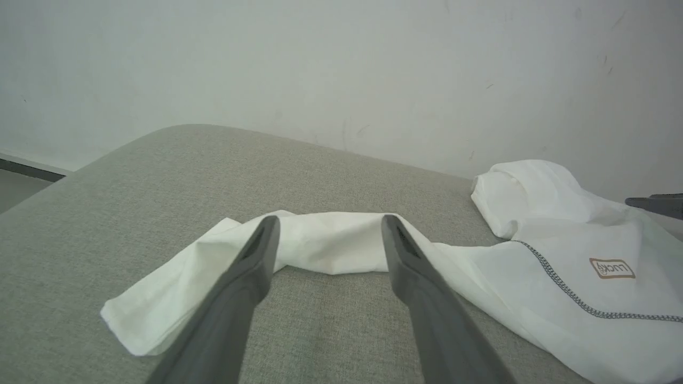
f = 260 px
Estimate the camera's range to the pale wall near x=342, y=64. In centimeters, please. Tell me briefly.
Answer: I'd say 47.2 cm.
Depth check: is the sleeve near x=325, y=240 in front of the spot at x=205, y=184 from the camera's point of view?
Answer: Yes
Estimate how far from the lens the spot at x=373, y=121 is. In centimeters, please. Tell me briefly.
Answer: The camera is 52.3 cm from the spot at x=373, y=121.
